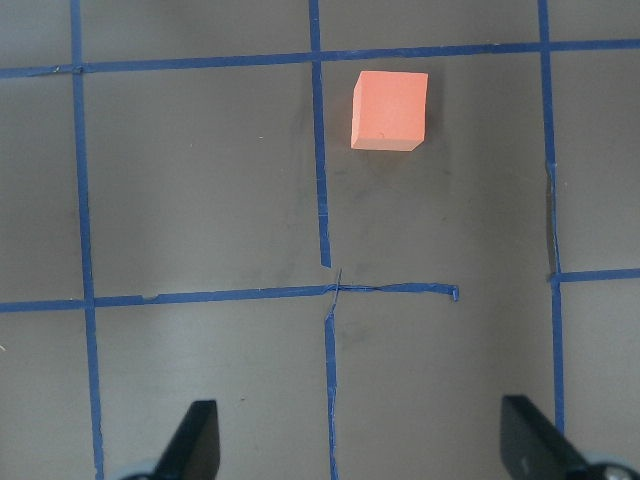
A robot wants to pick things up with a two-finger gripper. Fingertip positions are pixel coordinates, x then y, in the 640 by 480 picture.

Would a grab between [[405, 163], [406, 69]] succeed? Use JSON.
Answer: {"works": true}

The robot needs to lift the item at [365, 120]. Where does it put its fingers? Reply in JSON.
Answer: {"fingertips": [[346, 112], [428, 117]]}

